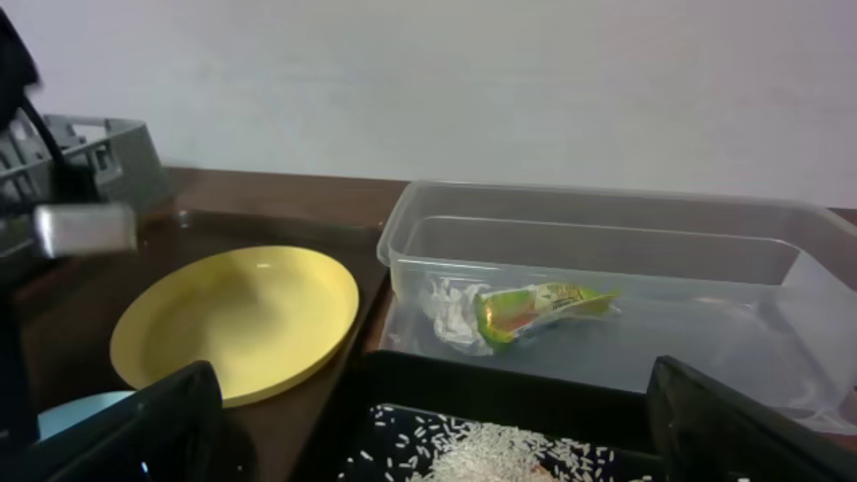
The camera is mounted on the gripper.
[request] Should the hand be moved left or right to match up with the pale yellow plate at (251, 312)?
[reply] Left.
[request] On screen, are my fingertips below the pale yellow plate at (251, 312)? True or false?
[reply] True.
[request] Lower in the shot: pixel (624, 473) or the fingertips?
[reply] Pixel (624, 473).
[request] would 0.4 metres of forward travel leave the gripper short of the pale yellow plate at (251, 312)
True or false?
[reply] False.
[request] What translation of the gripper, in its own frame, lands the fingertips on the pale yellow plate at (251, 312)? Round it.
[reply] Left 0.15 metres, then down 0.14 metres, then forward 0.24 metres.
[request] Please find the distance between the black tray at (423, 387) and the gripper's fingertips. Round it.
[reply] 0.19 metres.
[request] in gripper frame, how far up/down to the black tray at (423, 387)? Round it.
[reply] Down 0.13 metres.
